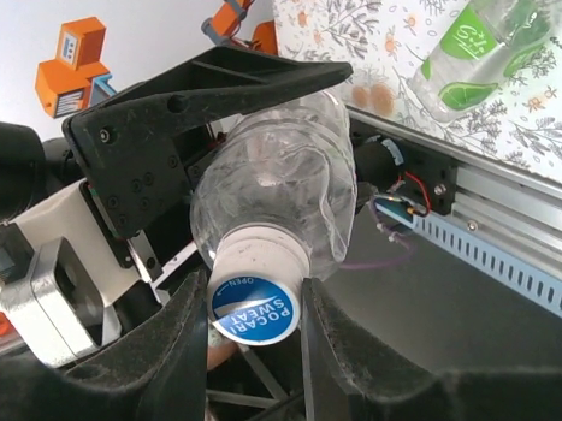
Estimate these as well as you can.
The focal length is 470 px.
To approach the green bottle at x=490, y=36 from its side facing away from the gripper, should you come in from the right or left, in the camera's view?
right
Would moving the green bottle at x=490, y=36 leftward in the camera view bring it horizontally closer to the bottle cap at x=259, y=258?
yes
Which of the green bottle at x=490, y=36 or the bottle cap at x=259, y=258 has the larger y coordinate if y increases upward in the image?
the green bottle
